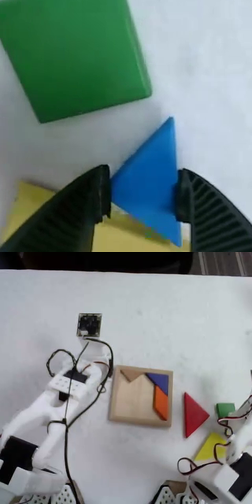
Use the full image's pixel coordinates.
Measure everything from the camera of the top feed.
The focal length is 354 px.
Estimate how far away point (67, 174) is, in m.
0.125
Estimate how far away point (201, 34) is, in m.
0.104
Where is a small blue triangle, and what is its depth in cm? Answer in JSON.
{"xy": [153, 166], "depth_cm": 11.6}
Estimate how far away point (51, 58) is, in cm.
10.0
